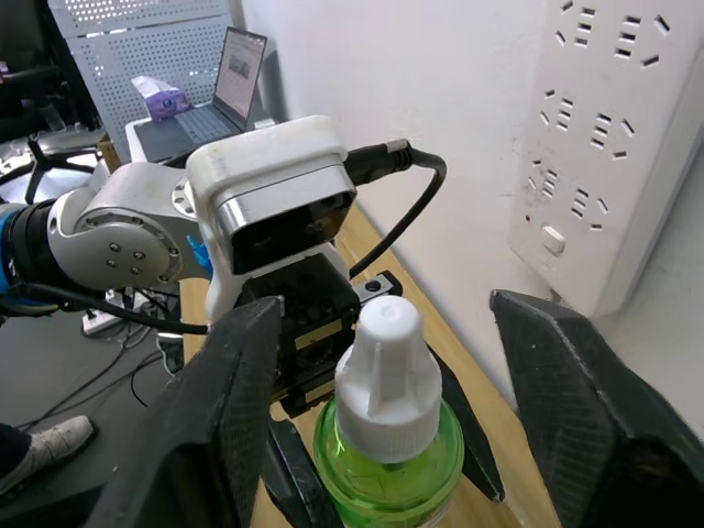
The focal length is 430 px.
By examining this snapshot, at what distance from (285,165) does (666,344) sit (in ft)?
0.797

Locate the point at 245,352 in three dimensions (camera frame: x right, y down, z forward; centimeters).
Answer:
(-1.8, 1.6, 7.6)

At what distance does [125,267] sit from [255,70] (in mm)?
709

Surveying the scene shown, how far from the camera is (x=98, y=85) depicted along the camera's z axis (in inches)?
40.60

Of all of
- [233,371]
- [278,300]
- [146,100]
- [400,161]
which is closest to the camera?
[233,371]

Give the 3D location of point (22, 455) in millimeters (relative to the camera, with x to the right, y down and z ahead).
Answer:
(-785, 466, 1018)

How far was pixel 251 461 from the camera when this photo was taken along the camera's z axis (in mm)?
74

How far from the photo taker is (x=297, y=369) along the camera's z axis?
6.50 inches

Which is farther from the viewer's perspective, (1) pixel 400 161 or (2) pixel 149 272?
(2) pixel 149 272

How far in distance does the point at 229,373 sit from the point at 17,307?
25.4 centimetres

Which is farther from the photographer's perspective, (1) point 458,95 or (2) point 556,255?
(1) point 458,95

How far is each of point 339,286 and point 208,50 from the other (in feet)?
3.599

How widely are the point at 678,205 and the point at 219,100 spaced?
0.958m

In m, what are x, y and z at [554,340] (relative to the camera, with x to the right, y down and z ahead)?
(0.036, 0.014, 0.076)

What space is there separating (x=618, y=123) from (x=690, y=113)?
0.030 m

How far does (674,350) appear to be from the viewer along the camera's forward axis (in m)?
0.238

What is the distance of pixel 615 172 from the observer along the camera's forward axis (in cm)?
20.4

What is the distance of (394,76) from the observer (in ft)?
1.408

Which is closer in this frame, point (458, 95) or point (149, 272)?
point (149, 272)

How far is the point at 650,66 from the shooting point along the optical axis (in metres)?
0.174

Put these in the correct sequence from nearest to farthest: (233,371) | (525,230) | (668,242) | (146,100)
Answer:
1. (233,371)
2. (668,242)
3. (525,230)
4. (146,100)

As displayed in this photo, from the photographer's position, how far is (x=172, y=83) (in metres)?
1.064

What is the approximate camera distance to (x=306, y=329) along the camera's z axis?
0.149 m
